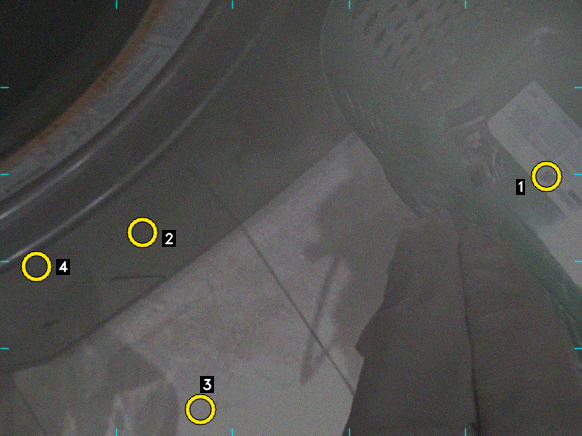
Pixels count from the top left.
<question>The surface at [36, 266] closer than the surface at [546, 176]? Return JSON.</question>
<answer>{"result": true}</answer>
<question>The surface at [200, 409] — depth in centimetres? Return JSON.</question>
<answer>{"result_cm": 76.8}</answer>
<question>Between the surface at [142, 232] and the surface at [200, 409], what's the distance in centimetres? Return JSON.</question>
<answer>{"result_cm": 27.3}</answer>
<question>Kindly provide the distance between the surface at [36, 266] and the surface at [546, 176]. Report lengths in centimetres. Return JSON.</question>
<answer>{"result_cm": 47.8}</answer>
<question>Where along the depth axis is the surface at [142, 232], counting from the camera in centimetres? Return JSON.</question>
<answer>{"result_cm": 58.8}</answer>
